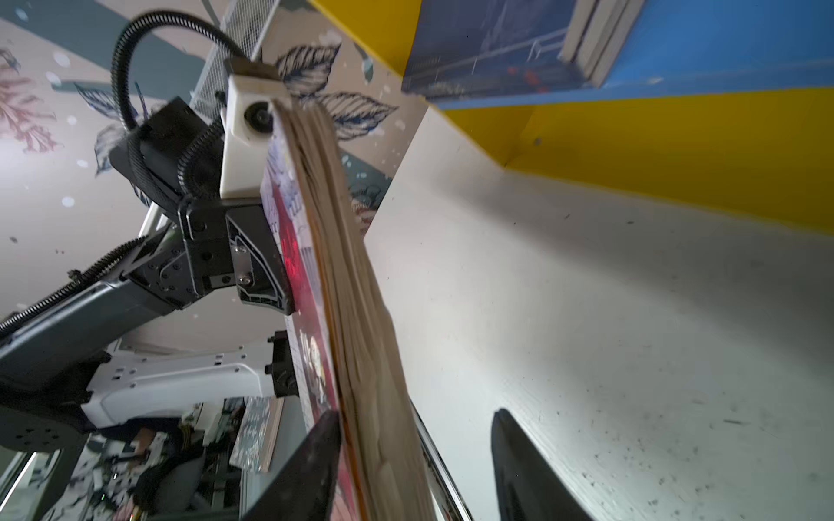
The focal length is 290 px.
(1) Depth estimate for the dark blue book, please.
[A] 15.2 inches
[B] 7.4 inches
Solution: B
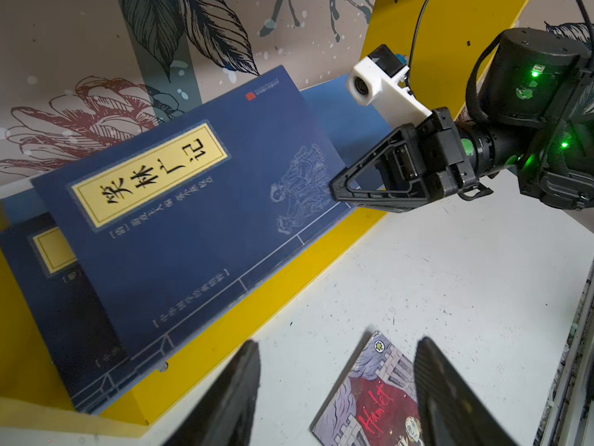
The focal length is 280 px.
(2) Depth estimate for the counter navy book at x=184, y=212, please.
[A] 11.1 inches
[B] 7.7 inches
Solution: B
